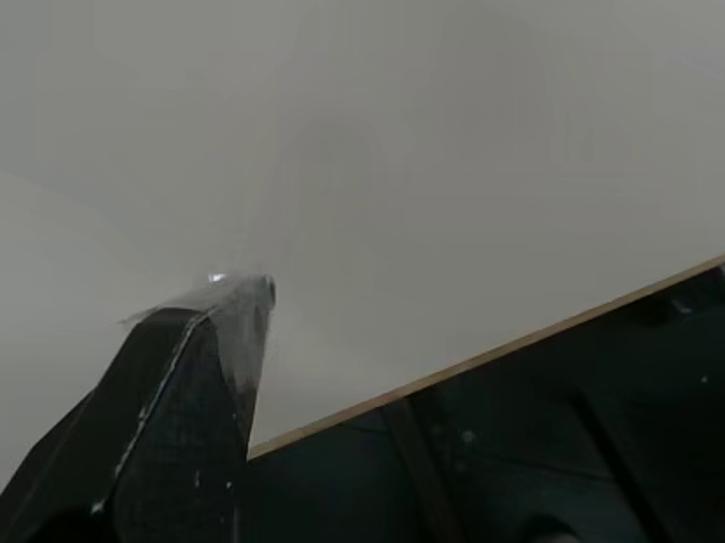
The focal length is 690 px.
Of point 180,350 and point 610,18, the one with the larger depth is point 610,18.
Seen from the camera, point 278,107 lies at a depth of 6.2 inches.
In this image, the depth of point 180,468 is roughly 2.8 inches.
Point 147,171 is at a depth of 6.3 inches.
The z-distance from the camera to point 645,166 is 6.0 inches.
From the look of it, point 231,49 is 6.1 inches from the camera.
